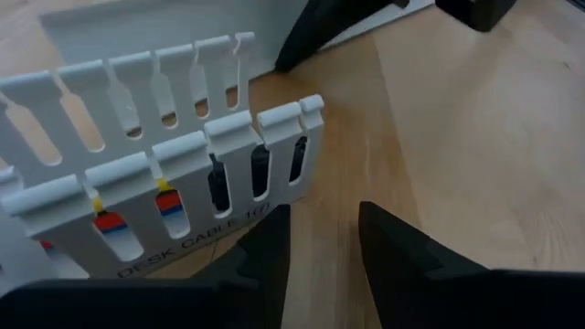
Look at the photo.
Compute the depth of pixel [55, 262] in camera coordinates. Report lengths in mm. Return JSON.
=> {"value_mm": 94}
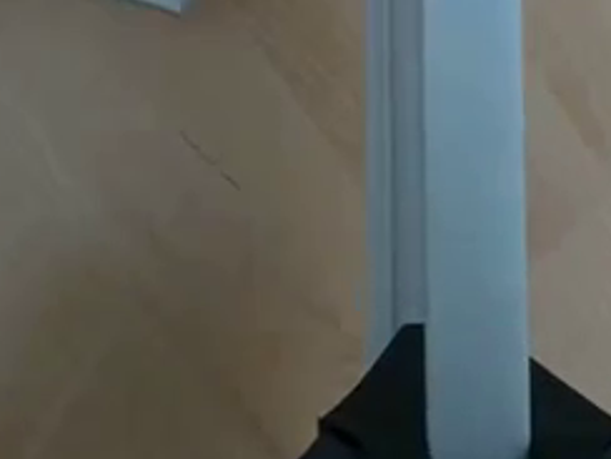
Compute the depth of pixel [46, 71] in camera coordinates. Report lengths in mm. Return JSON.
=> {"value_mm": 144}
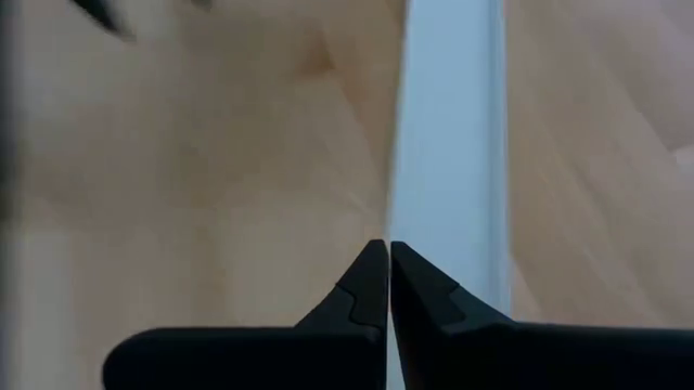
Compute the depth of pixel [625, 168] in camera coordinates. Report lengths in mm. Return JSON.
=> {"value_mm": 167}
